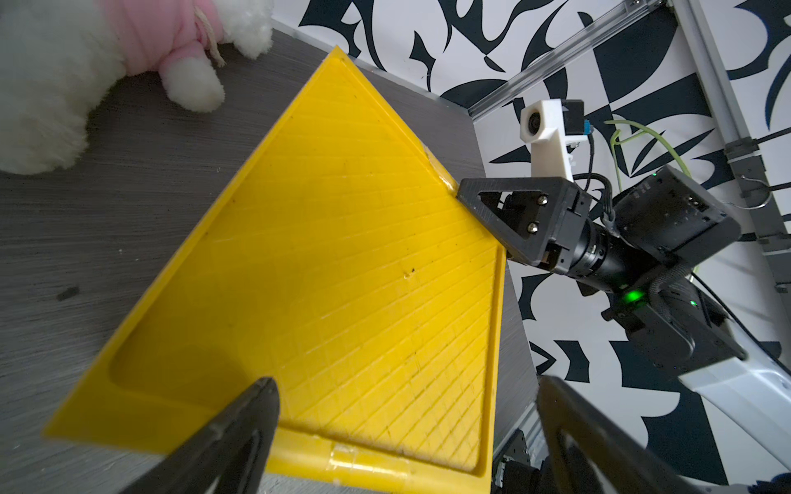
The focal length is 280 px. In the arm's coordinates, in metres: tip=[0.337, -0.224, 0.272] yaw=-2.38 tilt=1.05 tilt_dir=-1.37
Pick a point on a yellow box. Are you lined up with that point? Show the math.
Yellow box: at (331, 283)
Spot straight below the gripper: (334, 382)
Offset right in the image ≈ -0.005 m
Offset up in the image ≈ 0.043 m
Image right, in the arm's axes = (cos(yaw), sin(yaw)) = (cos(-2.38), sin(-2.38)) = (-0.724, -0.690)
Image up, in the arm's axes = (-sin(yaw), cos(yaw)) = (0.690, -0.724)
Move = offset right × image right + offset up × image up = -0.005 × (-0.724, -0.690) + 0.043 × (0.690, -0.724) = (0.033, -0.028) m
New position = tip + move = (0.337, -0.224) + (0.033, -0.028) = (0.370, -0.252) m
Length of the move = √(0.033² + (-0.028)²) = 0.043 m
Lined up (within 0.02 m)? 0.043 ≥ 0.02, so no
